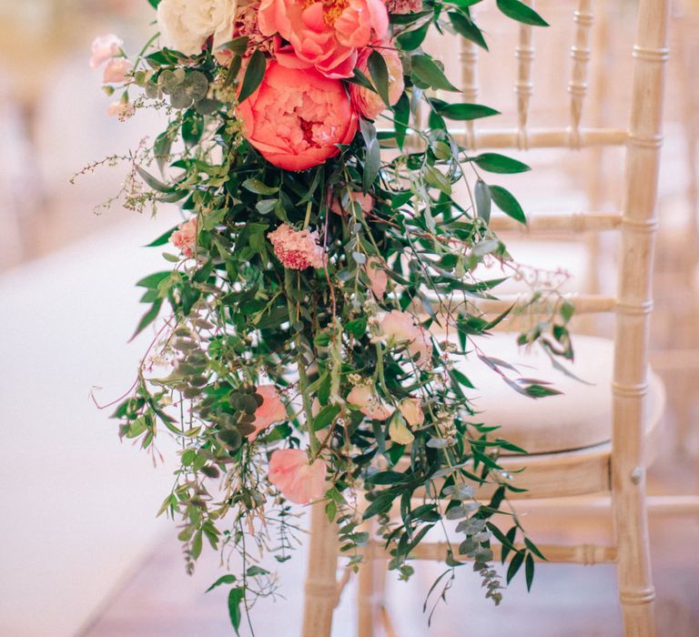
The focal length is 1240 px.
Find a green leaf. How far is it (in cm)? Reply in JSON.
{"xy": [370, 154], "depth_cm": 109.6}
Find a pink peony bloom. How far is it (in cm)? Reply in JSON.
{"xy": [298, 117], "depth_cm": 108.6}
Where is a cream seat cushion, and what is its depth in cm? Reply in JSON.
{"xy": [552, 410], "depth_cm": 140.1}
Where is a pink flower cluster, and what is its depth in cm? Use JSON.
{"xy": [297, 247], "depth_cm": 107.6}
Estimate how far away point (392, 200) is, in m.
1.14
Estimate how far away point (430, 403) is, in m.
1.16
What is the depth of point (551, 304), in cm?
136.0
